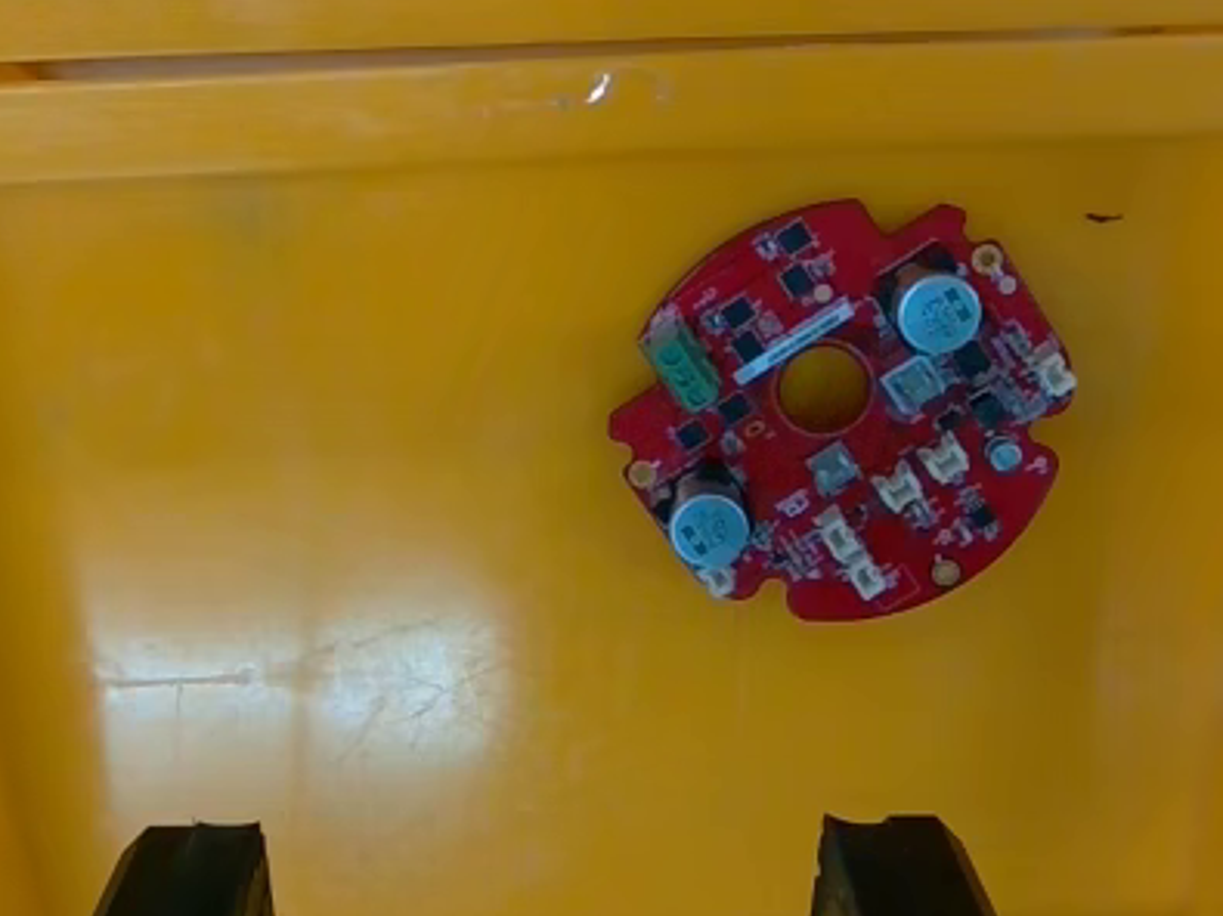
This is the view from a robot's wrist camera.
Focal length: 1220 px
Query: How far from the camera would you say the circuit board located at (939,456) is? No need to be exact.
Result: It's about 10 in away.
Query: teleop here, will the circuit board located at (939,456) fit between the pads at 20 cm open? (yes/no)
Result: yes
